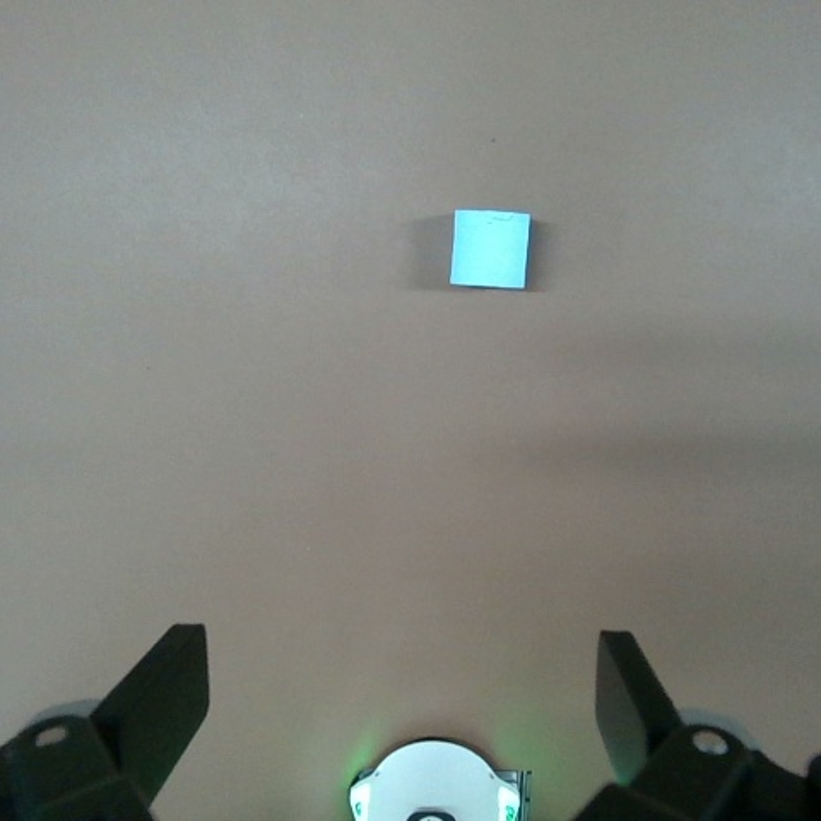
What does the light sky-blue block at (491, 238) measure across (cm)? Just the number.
6.0
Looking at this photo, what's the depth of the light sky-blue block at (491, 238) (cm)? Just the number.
54.1
